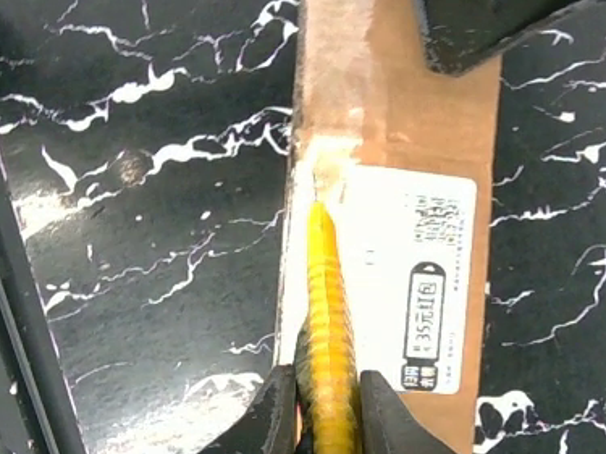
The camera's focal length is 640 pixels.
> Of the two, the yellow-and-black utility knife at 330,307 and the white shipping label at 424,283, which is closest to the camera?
the yellow-and-black utility knife
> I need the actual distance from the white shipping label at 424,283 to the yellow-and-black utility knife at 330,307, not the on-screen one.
9.8 centimetres
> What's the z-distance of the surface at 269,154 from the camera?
29.7 centimetres
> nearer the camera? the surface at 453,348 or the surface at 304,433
the surface at 304,433
